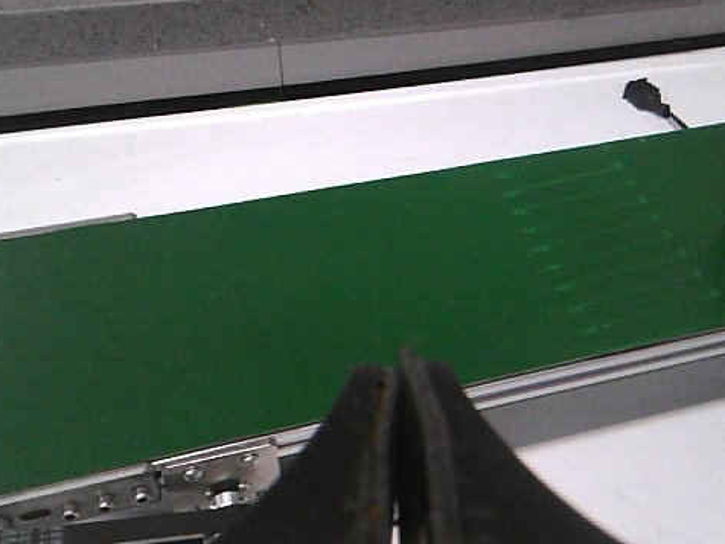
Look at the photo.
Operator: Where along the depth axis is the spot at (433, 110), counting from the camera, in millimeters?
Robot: Approximately 597 mm.
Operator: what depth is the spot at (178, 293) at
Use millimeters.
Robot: Approximately 383 mm.
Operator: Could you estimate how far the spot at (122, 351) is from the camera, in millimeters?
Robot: Approximately 360 mm.
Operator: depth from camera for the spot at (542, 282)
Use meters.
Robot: Approximately 0.386 m.
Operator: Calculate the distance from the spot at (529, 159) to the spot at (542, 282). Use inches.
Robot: Approximately 3.8 in.
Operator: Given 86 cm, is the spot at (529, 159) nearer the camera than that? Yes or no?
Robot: Yes.
